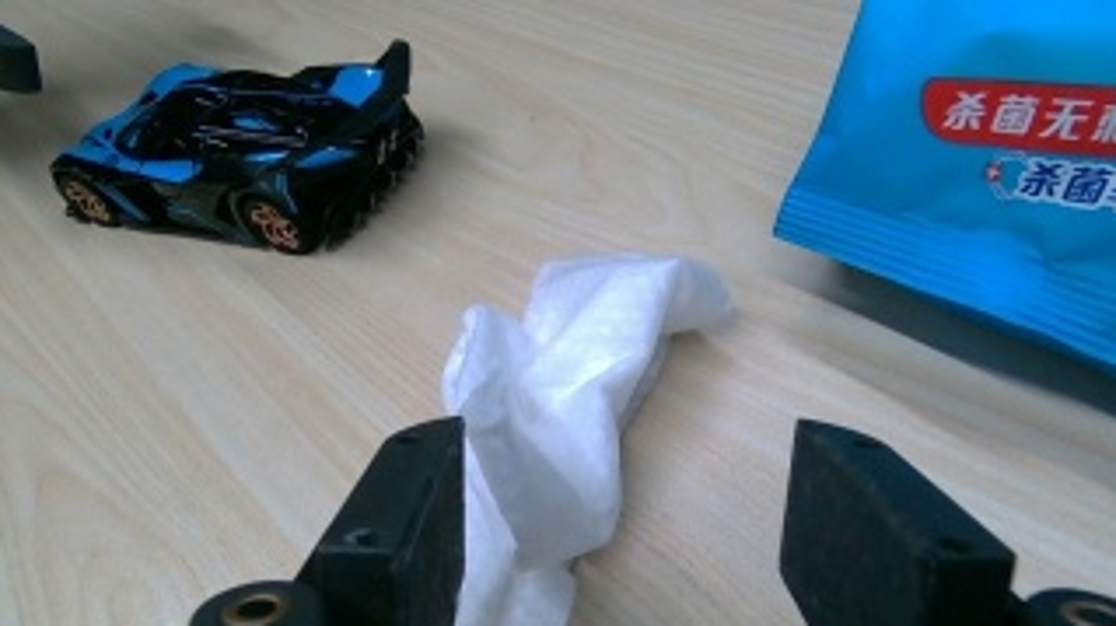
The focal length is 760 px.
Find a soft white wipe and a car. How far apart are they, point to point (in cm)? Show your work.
Soft white wipe: pixel (551, 375), depth: about 15.7 cm
Car: pixel (250, 159), depth: about 22.7 cm
Gap across the image: about 11.4 cm
Depth gap = 22.7 - 15.7 = 7.0 cm
Straight-line distance = sqrt(gap across the image^2 + depth gap^2) = sqrt(11.4^2 + 7.0^2) = 13.4 cm
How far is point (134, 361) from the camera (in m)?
0.221
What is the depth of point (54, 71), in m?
0.386
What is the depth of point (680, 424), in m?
0.166
